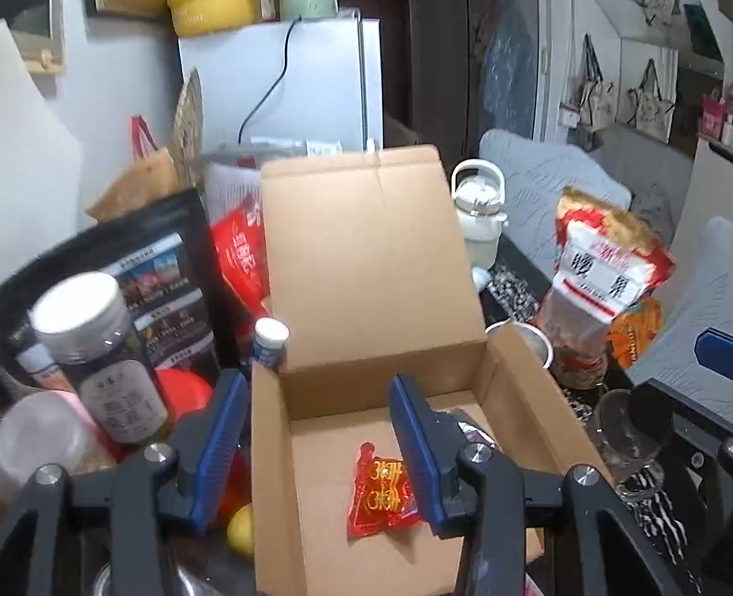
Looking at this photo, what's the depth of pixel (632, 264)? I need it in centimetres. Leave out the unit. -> 37.1
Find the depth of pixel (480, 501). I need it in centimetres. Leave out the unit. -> 6.7
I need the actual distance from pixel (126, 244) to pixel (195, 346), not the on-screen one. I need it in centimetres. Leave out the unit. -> 11.9
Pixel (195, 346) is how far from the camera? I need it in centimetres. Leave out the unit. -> 33.3
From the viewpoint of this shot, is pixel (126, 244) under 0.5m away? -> yes
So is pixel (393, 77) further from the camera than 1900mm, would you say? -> yes
